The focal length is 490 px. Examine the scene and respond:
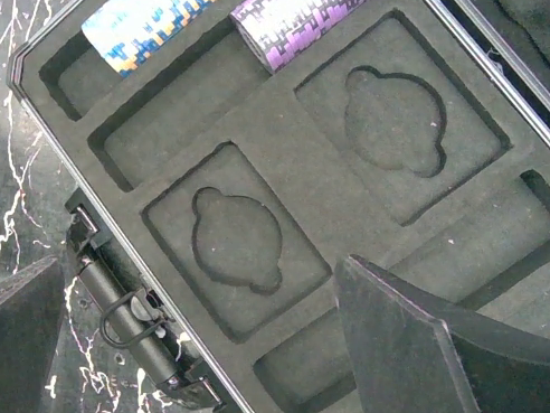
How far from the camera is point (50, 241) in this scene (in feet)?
1.060

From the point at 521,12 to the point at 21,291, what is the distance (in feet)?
0.826

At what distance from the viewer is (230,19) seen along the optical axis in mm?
264

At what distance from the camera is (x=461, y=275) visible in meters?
0.275

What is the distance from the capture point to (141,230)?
264 millimetres

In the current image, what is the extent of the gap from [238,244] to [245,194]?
3.1cm

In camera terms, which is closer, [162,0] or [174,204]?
[162,0]

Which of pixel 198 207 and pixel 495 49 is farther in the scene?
pixel 198 207

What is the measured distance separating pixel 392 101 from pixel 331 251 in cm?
8.9

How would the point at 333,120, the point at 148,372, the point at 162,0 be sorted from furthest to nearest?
the point at 148,372, the point at 333,120, the point at 162,0

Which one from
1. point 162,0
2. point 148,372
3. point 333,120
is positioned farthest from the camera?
point 148,372

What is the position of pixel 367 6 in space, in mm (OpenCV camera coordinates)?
(46, -102, 253)

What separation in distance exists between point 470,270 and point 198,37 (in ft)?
0.629

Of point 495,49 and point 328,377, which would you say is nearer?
point 495,49

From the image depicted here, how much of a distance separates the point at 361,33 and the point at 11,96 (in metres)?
0.240

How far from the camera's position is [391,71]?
0.265 meters

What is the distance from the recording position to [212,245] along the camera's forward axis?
0.282m

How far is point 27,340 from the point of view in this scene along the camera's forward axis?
0.362ft

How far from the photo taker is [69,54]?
276 mm

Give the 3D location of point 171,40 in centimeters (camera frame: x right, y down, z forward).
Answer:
(-5.7, -9.0, 25.8)

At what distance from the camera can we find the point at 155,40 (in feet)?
0.831

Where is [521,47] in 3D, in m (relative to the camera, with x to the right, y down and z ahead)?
(0.116, -0.076, 0.248)

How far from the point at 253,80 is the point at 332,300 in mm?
130
